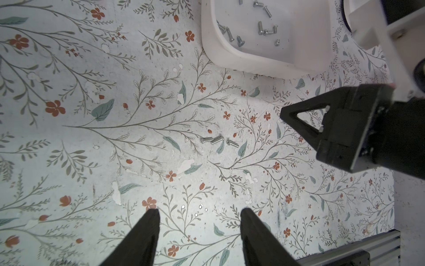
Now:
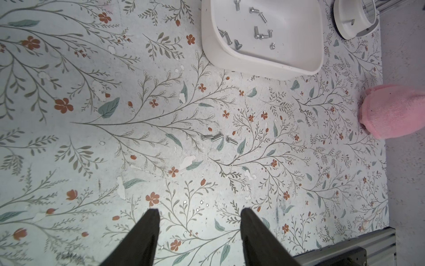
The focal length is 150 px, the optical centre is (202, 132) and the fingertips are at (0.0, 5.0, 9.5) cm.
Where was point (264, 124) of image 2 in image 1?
[267, 126]
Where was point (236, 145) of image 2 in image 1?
[237, 147]
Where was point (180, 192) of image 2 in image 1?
[177, 197]
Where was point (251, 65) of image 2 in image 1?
[253, 63]
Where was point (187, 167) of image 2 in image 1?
[185, 171]
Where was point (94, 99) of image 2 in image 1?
[87, 101]
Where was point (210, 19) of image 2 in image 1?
[210, 15]
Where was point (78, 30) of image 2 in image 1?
[69, 27]
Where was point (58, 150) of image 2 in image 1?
[50, 155]
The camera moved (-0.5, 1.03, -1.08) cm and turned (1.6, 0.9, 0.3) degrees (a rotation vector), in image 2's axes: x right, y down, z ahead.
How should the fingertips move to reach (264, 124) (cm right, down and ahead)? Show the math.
Same point in image 1: (267, 126)
Lens distortion: small
Without the rotation = (267, 126) rotated by (-1.6, -0.9, -0.3) degrees = (264, 130)
Shift in y = 130 - 124 = 6 px, too small to triangulate
Estimated depth ≈ 30.2 cm
Right of the camera ≈ 12.6 cm
Down from the camera ≈ -1.4 cm
From the fingertips = (right, down, depth) - fingertips = (12.6, -1.4, 30.2) - (0.0, 5.0, 9.5) = (12.6, -6.4, 20.7) cm
Would the fingertips close on that exact spot? no
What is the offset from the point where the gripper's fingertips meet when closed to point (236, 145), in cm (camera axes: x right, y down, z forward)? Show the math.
Same point in image 1: (237, 147)
Lens distortion: small
Without the rotation = (237, 147) rotated by (-1.6, -0.9, -0.3) degrees = (235, 151)
Shift in y = 151 - 145 = 6 px, too small to triangulate
Estimated depth ≈ 27.7 cm
Right of the camera ≈ 6.4 cm
Down from the camera ≈ 2.3 cm
From the fingertips = (right, down, depth) - fingertips = (6.4, 2.3, 27.7) - (0.0, 5.0, 9.5) = (6.4, -2.7, 18.2) cm
Would the fingertips close on that exact spot? no
